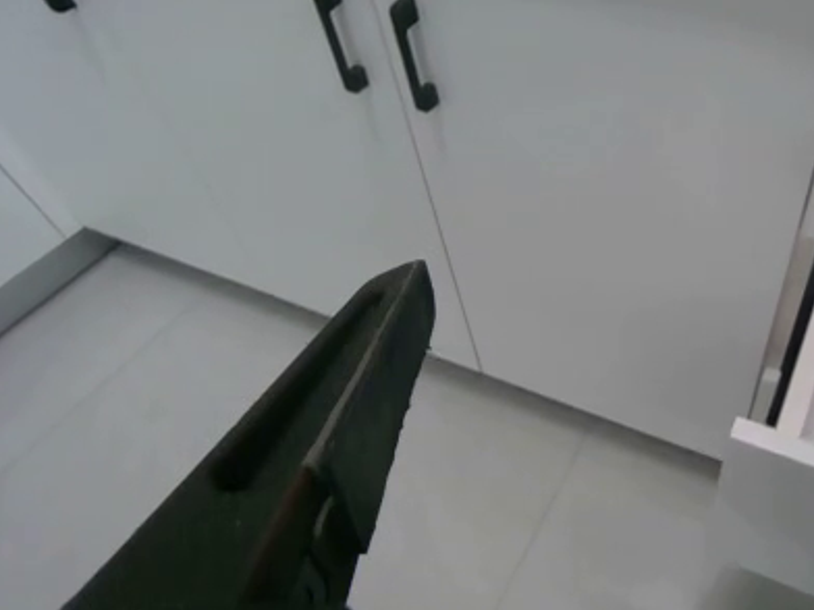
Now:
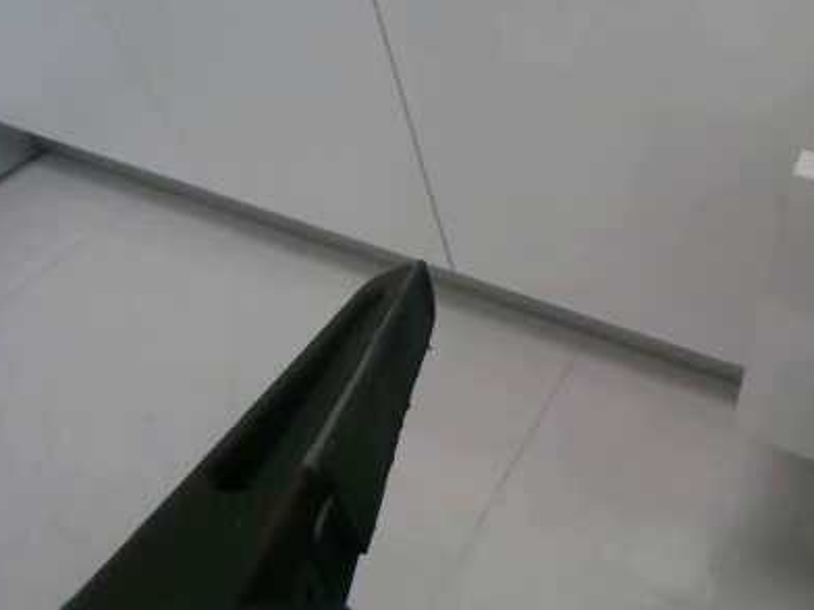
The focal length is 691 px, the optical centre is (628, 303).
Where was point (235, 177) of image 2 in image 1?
[298, 291]
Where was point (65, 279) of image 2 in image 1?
[150, 367]
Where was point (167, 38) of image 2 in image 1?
[253, 199]
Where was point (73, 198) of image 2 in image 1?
[148, 290]
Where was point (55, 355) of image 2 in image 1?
[150, 438]
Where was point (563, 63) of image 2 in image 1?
[578, 258]
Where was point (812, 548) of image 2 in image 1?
[773, 602]
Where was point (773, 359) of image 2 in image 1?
[727, 524]
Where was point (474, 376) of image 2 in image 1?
[499, 455]
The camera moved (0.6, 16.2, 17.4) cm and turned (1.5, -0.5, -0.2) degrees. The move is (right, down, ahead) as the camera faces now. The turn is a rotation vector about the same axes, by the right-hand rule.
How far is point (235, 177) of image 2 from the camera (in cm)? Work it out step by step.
Same point in image 1: (298, 291)
Lens distortion: small
Without the rotation = (298, 291) rotated by (-1.5, 0.5, 0.2) degrees = (305, 308)
Disparity in y = 308 - 177 = 131 px
Pixels from centre = 308 - 303 = 5 px
Depth = (focal length × move down - pixels from centre × move ahead) / disparity = (691 × 16.2 - 5 × 17.4) / 131 = (11194.2 - 87) / 131 = 11107.2 / 131 = 84.8 cm
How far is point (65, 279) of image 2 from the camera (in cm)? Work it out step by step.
Same point in image 1: (150, 367)
Lens distortion: small
Without the rotation = (150, 367) rotated by (-1.5, 0.5, 0.2) degrees = (157, 383)
Disparity in y = 383 - 279 = 104 px
Pixels from centre = 383 - 303 = 80 px
Depth = (focal length × move down - pixels from centre × move ahead) / disparity = (691 × 16.2 - 80 × 17.4) / 104 = (11194.2 - 1392) / 104 = 9802.2 / 104 = 94.3 cm
